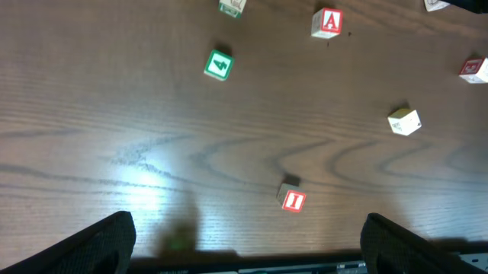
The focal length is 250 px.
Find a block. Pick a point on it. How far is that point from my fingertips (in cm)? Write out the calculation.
Where the fingertips would meet: at (243, 224), depth: about 9.5 cm
Block: at (404, 120), depth: about 38.0 cm
Forward = object depth - fingertip depth = 38.0 - 9.5 = 28.5 cm
Right of the fingertips: about 24.6 cm
Down from the fingertips: about -6.0 cm
Total distance = sqrt(forward^2 + right^2 + down^2) = sqrt(28.5^2 + 24.6^2 + (-6.0)^2) = 38.1 cm
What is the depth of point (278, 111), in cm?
37.0
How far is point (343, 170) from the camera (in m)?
0.409
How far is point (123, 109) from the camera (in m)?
0.329
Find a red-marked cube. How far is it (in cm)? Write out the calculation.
Pixel: (290, 197)
Opposite edges: (278, 193), (303, 203)
Span in pixels = sqrt((303 - 278)^2 + (203 - 193)^2) = 27 px
Physical span: about 3.9 cm
Distance from the camera = focal length * physical span / span in pixels = 250 * 3.9 / 27 = 36.1 cm
